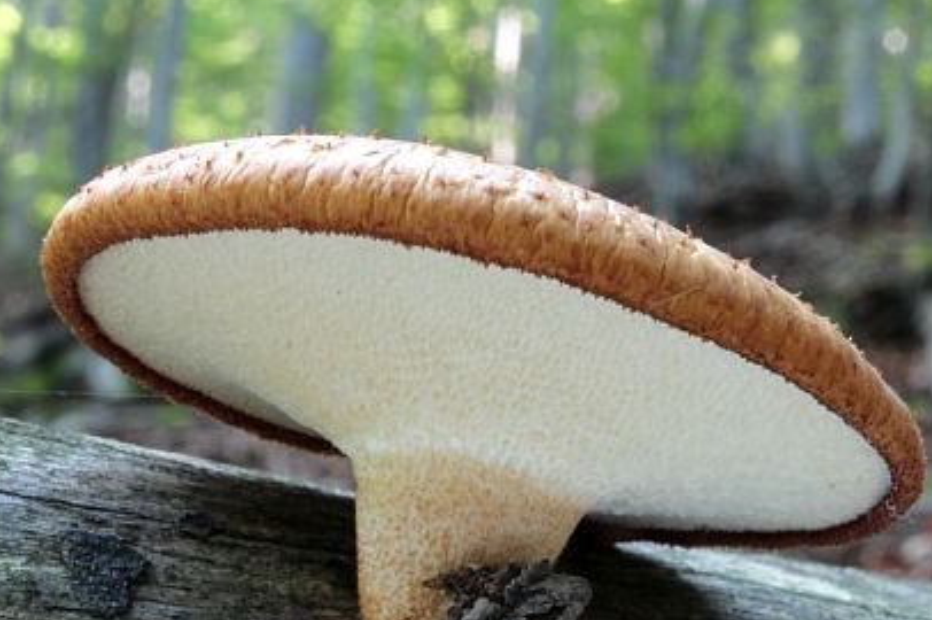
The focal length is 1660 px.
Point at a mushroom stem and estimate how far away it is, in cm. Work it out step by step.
Location: (439, 540)
Edge pixels: (363, 611), (517, 474)
Apparent span = √((517 - 363)² + (611 - 474)²) = 206 px
True span ≈ 2.1 cm
Depth = focal length · true span / apparent span = 1660 · 2.1 / 206 = 16.9 cm
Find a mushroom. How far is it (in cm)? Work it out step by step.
Location: (476, 357)
Edge pixels: (49, 233), (917, 481)
Apparent span = √((917 - 49)² + (481 - 233)²) = 903 px
True span ≈ 8.4 cm
Depth = focal length · true span / apparent span = 1660 · 8.4 / 903 = 15.4 cm
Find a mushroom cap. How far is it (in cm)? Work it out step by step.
Location: (510, 253)
Edge pixels: (90, 184), (910, 419)
Apparent span = √((910 - 90)² + (419 - 184)²) = 853 px
True span ≈ 7.1 cm
Depth = focal length · true span / apparent span = 1660 · 7.1 / 853 = 13.8 cm
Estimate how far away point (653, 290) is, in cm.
13.5
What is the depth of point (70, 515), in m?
0.17
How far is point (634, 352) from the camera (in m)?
0.15
